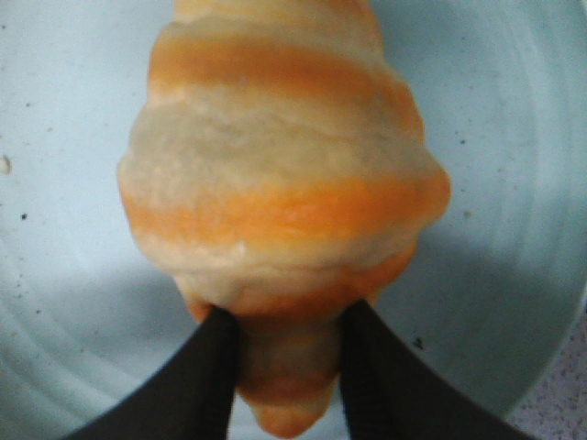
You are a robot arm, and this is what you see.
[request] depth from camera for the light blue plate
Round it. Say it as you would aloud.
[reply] Sixteen centimetres
